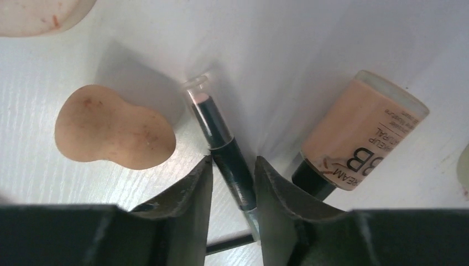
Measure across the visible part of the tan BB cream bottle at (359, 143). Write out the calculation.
Physical span ≈ 3.4 cm
Edges: (324, 117), (381, 160)
Span in pixels = √((381 - 324)² + (160 - 117)²) = 71 px
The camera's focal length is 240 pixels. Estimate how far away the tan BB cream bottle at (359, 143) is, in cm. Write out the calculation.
Distance = focal length × physical span / span in pixels = 240 × 3.4 / 71 = 11.5 cm
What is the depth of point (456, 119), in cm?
14.4
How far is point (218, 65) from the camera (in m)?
0.127
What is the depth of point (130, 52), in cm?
12.2
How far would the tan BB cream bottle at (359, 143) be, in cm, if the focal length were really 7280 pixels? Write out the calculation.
Distance = focal length × physical span / span in pixels = 7280 × 3.4 / 71 = 348.6 cm
